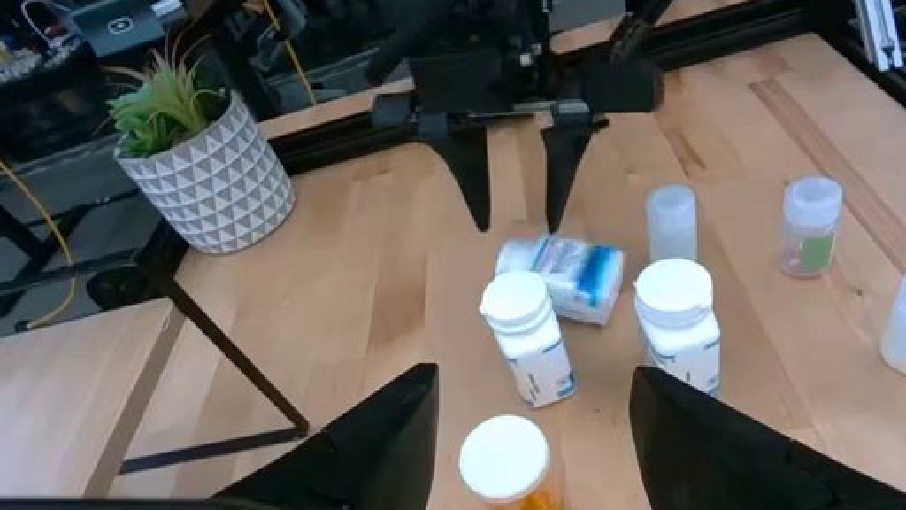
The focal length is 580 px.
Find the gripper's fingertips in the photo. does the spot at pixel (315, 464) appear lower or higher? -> lower
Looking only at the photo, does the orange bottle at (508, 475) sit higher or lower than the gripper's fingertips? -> lower
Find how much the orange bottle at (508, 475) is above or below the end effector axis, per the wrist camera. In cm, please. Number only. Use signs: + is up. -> -12.3
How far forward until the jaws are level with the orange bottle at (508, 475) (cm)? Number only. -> 13.6
